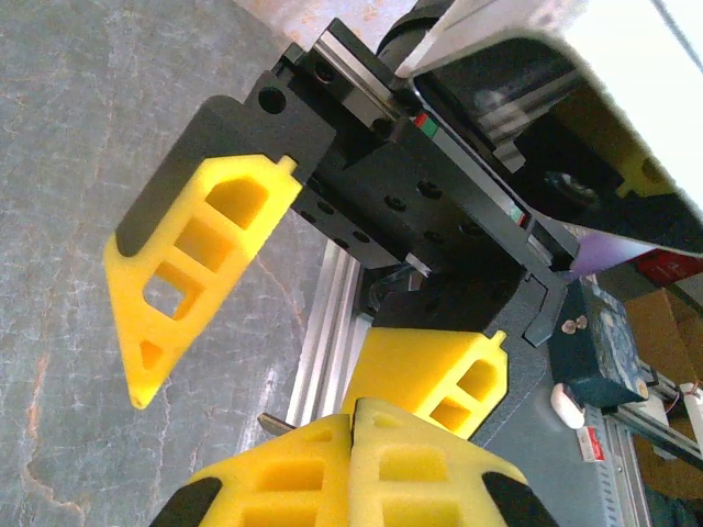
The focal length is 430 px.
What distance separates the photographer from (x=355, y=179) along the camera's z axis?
12.5cm

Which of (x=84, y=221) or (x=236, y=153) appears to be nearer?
(x=236, y=153)

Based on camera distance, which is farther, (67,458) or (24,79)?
(24,79)

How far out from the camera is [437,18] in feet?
0.43

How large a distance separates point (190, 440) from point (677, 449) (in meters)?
0.83

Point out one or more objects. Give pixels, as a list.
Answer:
- key (272, 422)

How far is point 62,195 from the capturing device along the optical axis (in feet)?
1.15

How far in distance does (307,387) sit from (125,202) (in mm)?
233

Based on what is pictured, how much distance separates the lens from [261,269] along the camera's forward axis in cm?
43.4

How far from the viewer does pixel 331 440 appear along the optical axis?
0.08 m

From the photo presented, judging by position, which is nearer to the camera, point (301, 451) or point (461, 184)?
point (301, 451)

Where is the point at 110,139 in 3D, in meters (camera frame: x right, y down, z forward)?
(-0.219, -0.116, 0.397)

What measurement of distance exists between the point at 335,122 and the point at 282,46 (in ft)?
1.89

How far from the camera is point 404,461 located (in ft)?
0.23

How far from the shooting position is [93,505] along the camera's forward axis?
10.96 inches

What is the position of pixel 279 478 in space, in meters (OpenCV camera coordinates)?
(-0.011, 0.034, 0.069)

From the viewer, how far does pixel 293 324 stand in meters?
0.43

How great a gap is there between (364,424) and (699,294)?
407.4 cm
